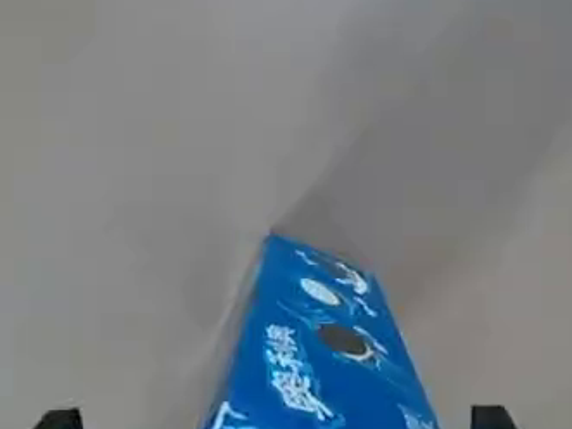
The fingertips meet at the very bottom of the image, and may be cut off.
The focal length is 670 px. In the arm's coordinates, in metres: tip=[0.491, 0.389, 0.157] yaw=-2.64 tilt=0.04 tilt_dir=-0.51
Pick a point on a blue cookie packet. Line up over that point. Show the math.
Blue cookie packet: at (327, 391)
Where the gripper would land: (283, 412)
Error right in the picture ≈ 0.011 m
Error up in the picture ≈ 0.007 m
Picture right, in the arm's axes = (cos(yaw), sin(yaw)) = (cos(-2.64), sin(-2.64)) = (-0.877, -0.481)
Picture up, in the arm's axes = (-sin(yaw), cos(yaw)) = (0.481, -0.877)
Move = error right × picture right + error up × picture up = 0.011 × (-0.877, -0.481) + 0.007 × (0.481, -0.877) = (-0.006, -0.011) m
New position = tip + move = (0.491, 0.389) + (-0.006, -0.011) = (0.485, 0.378) m
Length of the move = √((-0.006)² + (-0.011)²) = 0.013 m
Lined up before moving (within 0.02 m)? 0.013 < 0.02, so yes
